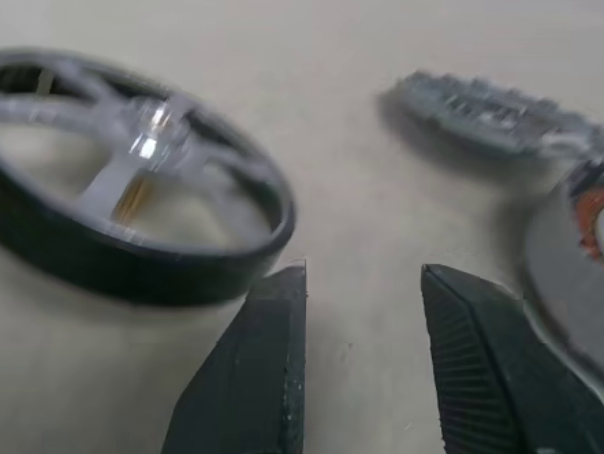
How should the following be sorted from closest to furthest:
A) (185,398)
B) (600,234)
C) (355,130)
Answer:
(185,398)
(600,234)
(355,130)

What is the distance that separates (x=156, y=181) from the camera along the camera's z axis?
14.5cm

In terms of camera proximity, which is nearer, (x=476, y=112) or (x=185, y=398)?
(x=185, y=398)

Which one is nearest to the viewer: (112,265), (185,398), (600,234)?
(185,398)

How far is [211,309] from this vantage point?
131 mm

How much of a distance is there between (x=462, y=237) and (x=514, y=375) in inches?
5.12

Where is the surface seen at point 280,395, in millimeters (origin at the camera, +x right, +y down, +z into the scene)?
(-2, 20, 63)

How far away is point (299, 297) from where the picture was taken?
0.082 metres

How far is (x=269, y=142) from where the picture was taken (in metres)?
0.189

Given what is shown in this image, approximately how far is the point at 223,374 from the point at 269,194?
8.8 centimetres

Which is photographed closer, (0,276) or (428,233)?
(0,276)

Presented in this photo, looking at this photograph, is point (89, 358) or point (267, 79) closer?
point (89, 358)

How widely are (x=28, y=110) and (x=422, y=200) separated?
13.2 centimetres

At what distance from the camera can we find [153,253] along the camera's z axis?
10.9 cm

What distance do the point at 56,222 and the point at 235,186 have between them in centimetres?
5.7

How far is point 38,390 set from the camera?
0.350 ft

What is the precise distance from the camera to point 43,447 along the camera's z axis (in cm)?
9.9

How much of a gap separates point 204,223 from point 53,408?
0.203 ft

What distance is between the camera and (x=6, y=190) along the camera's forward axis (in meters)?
0.104

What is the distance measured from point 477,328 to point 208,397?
0.037 metres

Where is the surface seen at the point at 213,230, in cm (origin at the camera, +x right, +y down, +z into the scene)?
(-2.4, 0.1, 14.9)

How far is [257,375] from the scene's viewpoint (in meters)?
0.066

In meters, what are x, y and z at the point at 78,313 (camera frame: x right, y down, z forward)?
(-0.050, 0.020, 0.120)
